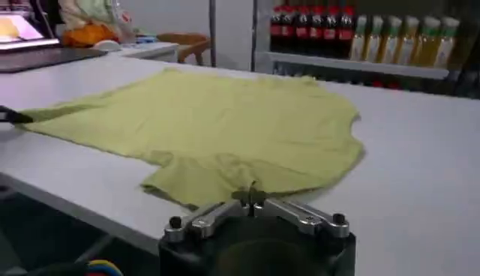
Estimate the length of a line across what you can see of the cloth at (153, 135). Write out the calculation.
Actual span ≈ 51.0 cm
Opposite edges: (27, 128), (361, 148)
Apparent span = √((361 - 27)² + (148 - 128)²) = 335 px
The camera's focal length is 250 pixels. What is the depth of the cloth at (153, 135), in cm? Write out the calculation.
Distance = focal length · actual span / apparent span = 250 · 51.0 / 335 = 38.1 cm
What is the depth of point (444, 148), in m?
0.36
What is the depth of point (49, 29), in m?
0.98
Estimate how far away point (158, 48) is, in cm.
112.8
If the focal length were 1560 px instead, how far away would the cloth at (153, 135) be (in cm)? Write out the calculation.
Distance = focal length · actual span / apparent span = 1560 · 51.0 / 335 = 237.5 cm
